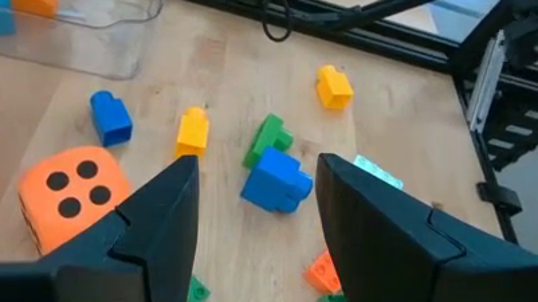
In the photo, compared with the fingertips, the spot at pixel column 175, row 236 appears lower.
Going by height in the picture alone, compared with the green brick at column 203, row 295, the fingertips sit higher.
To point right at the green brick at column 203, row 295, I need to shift 2.0 centimetres left and 23.9 centimetres down.
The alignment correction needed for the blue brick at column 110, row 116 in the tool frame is 12.0 centimetres left and 12.4 centimetres down.
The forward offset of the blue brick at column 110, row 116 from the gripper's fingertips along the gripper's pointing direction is 32.5 centimetres.
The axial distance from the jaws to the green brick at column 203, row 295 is 19.7 centimetres.
